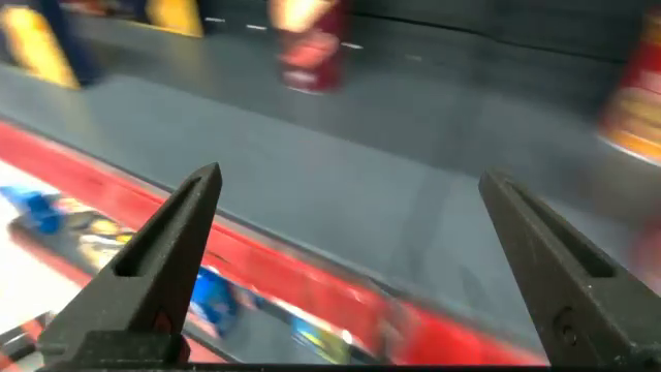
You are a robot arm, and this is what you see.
depth of the surface at x=51, y=253 relative to the surface at x=546, y=150, how much more
(in centimetres)
Answer: 38.0 cm, approximately.
How far back from the lens is the shelf can at x=310, y=47, in centimetres?
Answer: 36.6 cm or so.
Depth reading at the surface at x=595, y=105, in centimetres?
Answer: Approximately 37.2 cm.
